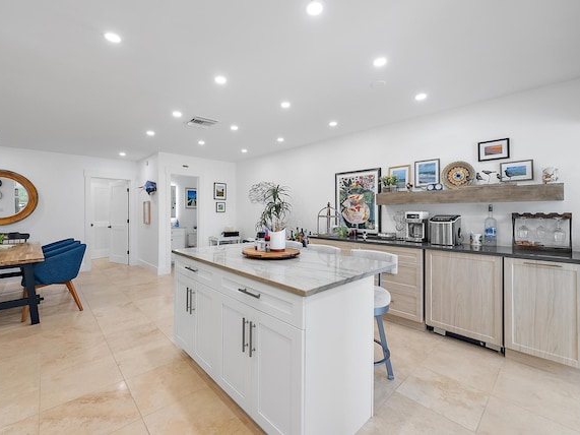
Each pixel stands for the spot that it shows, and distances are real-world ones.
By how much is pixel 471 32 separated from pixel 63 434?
145 inches

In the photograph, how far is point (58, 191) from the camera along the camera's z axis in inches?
216

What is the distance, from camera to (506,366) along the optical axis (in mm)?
2431

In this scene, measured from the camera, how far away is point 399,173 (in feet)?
12.5

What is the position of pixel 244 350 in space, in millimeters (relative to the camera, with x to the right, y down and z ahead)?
(-278, 796, 1635)

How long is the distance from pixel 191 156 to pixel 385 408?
5.59m

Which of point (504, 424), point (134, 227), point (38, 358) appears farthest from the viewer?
point (134, 227)

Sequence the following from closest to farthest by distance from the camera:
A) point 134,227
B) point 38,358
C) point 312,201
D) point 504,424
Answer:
point 504,424, point 38,358, point 312,201, point 134,227

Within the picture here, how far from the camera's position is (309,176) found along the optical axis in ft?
16.5

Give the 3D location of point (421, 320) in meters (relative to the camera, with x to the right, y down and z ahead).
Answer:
(1.41, 1.11, 3.03)

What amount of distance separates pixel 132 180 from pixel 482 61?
6.84 m

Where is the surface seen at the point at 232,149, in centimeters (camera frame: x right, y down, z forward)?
(-117, -135, 545)

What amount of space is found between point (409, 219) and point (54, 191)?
6670 millimetres

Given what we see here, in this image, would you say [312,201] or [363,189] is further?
[312,201]

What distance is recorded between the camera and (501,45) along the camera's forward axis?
2.14m

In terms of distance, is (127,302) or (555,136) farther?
(127,302)

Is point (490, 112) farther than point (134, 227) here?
No

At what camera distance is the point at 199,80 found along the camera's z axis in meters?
2.62

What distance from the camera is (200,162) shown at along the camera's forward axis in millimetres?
6114

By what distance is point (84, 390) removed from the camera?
1942 mm

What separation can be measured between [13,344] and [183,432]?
90.7 inches

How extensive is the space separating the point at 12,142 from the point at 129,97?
365cm

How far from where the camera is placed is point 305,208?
16.7 ft
